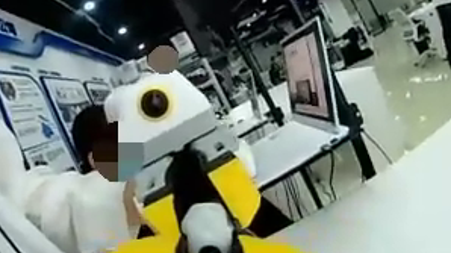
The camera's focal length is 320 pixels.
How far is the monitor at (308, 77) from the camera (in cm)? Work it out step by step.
Physical span ~ 22.8 cm
Endpoints: (301, 26), (315, 119)
Apparent span = sqrt((315 - 301)**2 + (119 - 26)**2) = 94 px
Distance from the camera = focal length * physical span / apparent span = 320 * 22.8 / 94 = 77.6 cm
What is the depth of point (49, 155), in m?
2.201
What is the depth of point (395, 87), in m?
3.748
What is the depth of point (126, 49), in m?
5.223
